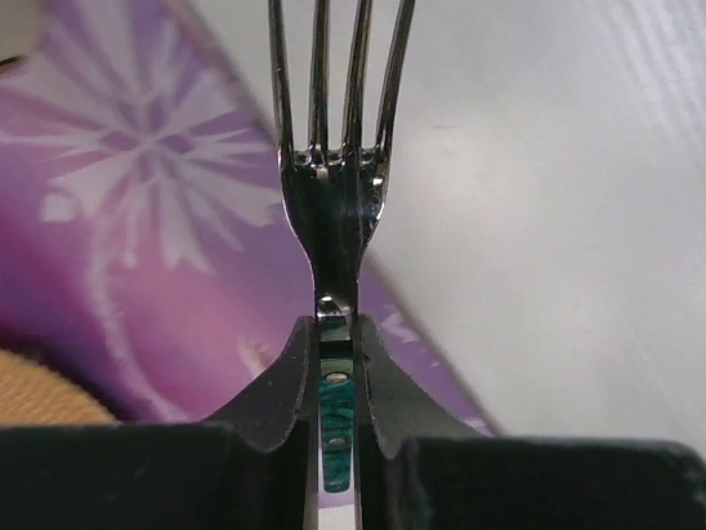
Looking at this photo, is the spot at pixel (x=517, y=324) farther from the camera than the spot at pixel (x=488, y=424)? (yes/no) no
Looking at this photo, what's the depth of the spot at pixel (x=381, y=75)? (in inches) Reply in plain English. From the viewpoint of this photo, the spot at pixel (x=381, y=75) is 7.4 inches away.
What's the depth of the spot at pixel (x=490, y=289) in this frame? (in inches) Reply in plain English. The spot at pixel (x=490, y=289) has a depth from the camera of 9.4 inches.
